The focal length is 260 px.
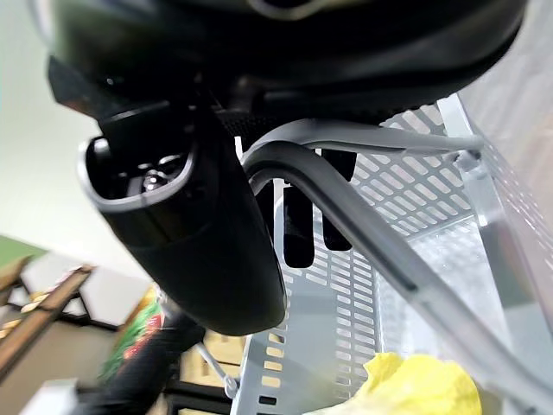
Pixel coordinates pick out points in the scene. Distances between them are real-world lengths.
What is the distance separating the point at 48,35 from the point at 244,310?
0.078 metres

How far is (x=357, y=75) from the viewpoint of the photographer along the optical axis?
0.062 meters

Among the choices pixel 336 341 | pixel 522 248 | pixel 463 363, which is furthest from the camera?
pixel 336 341

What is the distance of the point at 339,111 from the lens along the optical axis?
70 mm

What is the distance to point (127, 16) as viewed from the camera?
0.041 meters

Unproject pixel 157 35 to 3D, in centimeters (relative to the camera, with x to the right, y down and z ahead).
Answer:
(-1.9, -3.0, 4.3)

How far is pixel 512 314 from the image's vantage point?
5.15 inches

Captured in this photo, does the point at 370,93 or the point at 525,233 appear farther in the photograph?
the point at 525,233

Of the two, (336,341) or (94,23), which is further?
(336,341)

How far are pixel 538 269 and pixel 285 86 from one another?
174mm

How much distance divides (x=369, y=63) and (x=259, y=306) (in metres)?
0.073

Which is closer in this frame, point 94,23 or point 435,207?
point 94,23

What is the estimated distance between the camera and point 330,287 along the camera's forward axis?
1.082 feet

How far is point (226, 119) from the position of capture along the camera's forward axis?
0.072 metres

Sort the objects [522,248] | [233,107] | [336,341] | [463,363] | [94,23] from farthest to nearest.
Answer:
1. [336,341]
2. [522,248]
3. [463,363]
4. [233,107]
5. [94,23]

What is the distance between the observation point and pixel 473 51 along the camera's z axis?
0.056 meters

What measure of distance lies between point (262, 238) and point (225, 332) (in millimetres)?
42

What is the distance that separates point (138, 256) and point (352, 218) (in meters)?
0.061

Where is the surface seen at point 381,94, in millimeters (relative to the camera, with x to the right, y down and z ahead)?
(27, -31, 67)

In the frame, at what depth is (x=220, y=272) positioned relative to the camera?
0.227ft

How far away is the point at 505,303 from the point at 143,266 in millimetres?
173

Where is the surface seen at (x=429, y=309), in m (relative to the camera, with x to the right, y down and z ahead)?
(0.050, 0.030, 0.085)

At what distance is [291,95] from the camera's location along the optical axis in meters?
0.063
